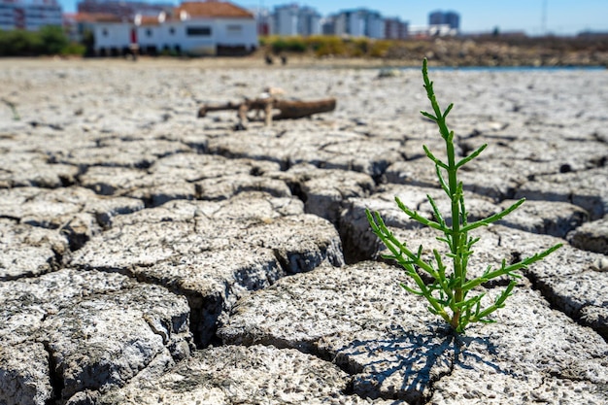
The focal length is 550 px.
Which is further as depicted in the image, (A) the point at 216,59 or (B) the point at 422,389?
(A) the point at 216,59

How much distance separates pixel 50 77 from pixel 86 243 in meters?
8.18

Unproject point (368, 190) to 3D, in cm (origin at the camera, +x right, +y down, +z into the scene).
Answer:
(30, -5, 258)

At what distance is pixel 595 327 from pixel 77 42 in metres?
32.7

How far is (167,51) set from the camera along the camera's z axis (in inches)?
910

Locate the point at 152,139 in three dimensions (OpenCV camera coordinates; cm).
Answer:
(-101, -42, 365)

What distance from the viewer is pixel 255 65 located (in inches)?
618

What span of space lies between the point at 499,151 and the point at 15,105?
4560 millimetres

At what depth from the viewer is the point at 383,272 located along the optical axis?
1.71 m

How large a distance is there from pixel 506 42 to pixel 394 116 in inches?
1566

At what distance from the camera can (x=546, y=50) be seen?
29.4 m

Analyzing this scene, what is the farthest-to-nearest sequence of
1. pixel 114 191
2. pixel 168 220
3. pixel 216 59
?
pixel 216 59 → pixel 114 191 → pixel 168 220

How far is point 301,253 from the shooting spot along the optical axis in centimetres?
183

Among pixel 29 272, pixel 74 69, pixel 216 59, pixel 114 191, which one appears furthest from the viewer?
pixel 216 59

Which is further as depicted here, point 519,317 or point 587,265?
point 587,265

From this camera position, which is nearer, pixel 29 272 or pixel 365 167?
pixel 29 272

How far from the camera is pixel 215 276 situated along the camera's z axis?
65.1 inches

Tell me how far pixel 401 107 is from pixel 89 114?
9.42 feet

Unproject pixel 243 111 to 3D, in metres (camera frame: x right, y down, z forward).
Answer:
(-0.47, -0.71, 4.24)

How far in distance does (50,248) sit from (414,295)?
124 centimetres

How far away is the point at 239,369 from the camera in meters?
1.29

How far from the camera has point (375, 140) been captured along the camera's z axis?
11.6 ft

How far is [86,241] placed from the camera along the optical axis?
6.70 ft
